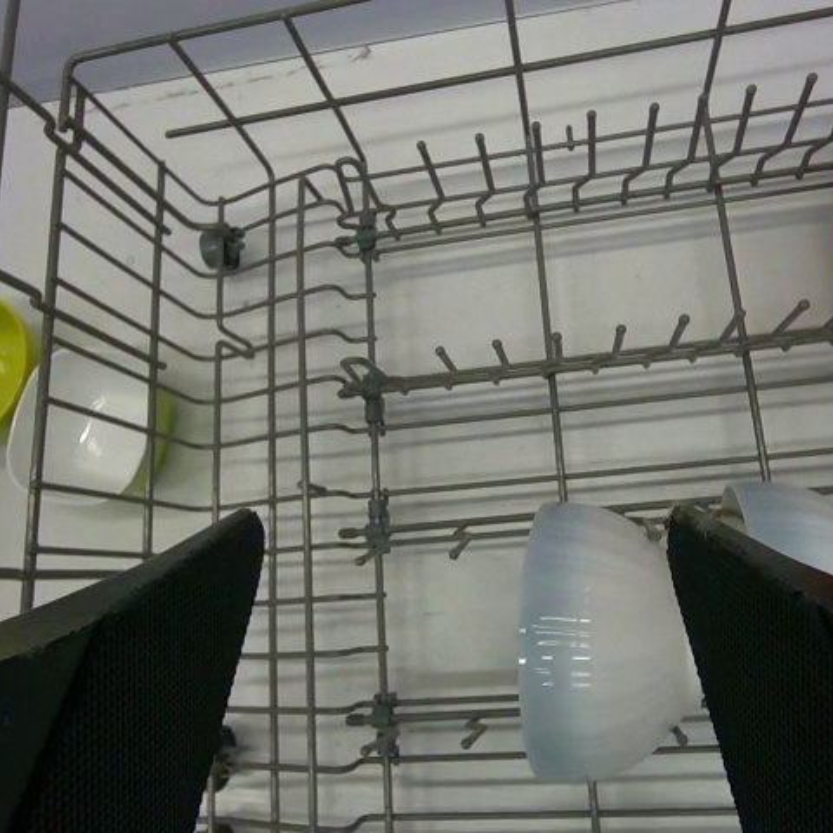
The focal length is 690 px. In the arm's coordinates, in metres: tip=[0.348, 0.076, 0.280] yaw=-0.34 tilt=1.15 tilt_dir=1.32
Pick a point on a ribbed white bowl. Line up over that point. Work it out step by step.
Ribbed white bowl: pixel (597, 642)
Where the gripper would land: (529, 553)
Gap right in the picture ≈ 0.024 m
Gap up in the picture ≈ -0.032 m
Picture right, in the arm's axes = (cos(yaw), sin(yaw)) = (cos(-0.34), sin(-0.34)) = (0.943, -0.333)
Picture up, in the arm's axes = (-sin(yaw), cos(yaw)) = (0.333, 0.943)
Move = gap right · picture right + gap up · picture up = 0.024 · (0.943, -0.333) + (-0.032) · (0.333, 0.943) = (0.012, -0.038) m
Goal = tip + move = (0.348, 0.076) + (0.012, -0.038) = (0.360, 0.038) m
Distance to move = √(0.012² + (-0.038)²) = 0.040 m
Lined up before the move (within 0.02 m)? 0.040 ≥ 0.02, so no
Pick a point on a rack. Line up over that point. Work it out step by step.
Rack: pixel (549, 372)
Where the gripper would land: (529, 553)
Gap right in the picture ≈ -0.001 m
Gap up in the picture ≈ 0.115 m
Picture right, in the arm's axes = (cos(yaw), sin(yaw)) = (cos(-0.34), sin(-0.34)) = (0.943, -0.333)
Picture up, in the arm's axes = (-sin(yaw), cos(yaw)) = (0.333, 0.943)
Move = gap right · picture right + gap up · picture up = -0.001 · (0.943, -0.333) + 0.115 · (0.333, 0.943) = (0.037, 0.109) m
Goal = tip + move = (0.348, 0.076) + (0.037, 0.109) = (0.385, 0.185) m
Distance to move = √(0.037² + 0.109²) = 0.115 m
Lined up before the move (within 0.02 m)? 0.115 ≥ 0.02, so no
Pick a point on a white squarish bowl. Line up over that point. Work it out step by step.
White squarish bowl: pixel (85, 443)
Where the gripper would land: (529, 553)
Gap right in the picture ≈ -0.321 m
Gap up in the picture ≈ 0.091 m
Picture right, in the arm's axes = (cos(yaw), sin(yaw)) = (cos(-0.34), sin(-0.34)) = (0.943, -0.333)
Picture up, in the arm's axes = (-sin(yaw), cos(yaw)) = (0.333, 0.943)
Move = gap right · picture right + gap up · picture up = -0.321 · (0.943, -0.333) + 0.091 · (0.333, 0.943) = (-0.272, 0.193) m
Goal = tip + move = (0.348, 0.076) + (-0.272, 0.193) = (0.076, 0.269) m
Distance to move = √((-0.272)² + 0.193²) = 0.334 m
Lined up before the move (within 0.02 m)? 0.334 ≥ 0.02, so no
